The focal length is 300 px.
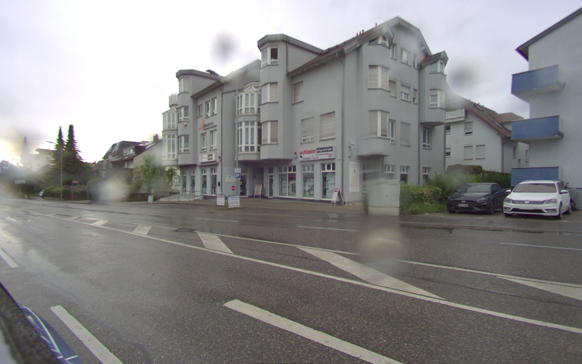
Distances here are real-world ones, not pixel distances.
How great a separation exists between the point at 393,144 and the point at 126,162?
47.8 m

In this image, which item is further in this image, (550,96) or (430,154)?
(430,154)

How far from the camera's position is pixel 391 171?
22.2 m

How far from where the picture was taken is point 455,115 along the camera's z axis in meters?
35.4

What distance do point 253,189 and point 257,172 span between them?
153 cm

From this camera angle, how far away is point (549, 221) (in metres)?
10.8

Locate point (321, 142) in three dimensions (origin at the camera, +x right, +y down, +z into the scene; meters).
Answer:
(2.37, -2.53, 20.54)

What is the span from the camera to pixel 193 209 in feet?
70.9

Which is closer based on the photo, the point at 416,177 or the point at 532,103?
the point at 532,103

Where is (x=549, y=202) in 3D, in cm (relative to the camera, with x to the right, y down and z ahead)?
(963, 76, 1106)

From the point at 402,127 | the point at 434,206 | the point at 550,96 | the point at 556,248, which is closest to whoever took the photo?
the point at 556,248

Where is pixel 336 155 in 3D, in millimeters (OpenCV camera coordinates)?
(3186, -1601, 19489)

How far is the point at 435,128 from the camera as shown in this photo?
2612cm

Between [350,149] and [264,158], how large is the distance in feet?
22.7

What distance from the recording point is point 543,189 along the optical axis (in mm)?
11114

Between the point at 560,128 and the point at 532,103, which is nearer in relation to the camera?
the point at 560,128

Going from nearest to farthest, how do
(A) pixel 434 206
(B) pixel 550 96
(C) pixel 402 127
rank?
1. (A) pixel 434 206
2. (B) pixel 550 96
3. (C) pixel 402 127

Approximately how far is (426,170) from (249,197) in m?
15.4

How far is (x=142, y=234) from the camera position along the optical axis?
32.4ft

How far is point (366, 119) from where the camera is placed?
62.9 feet

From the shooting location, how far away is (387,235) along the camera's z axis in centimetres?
1318

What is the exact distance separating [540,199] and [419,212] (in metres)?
4.21

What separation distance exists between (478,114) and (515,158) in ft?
22.0
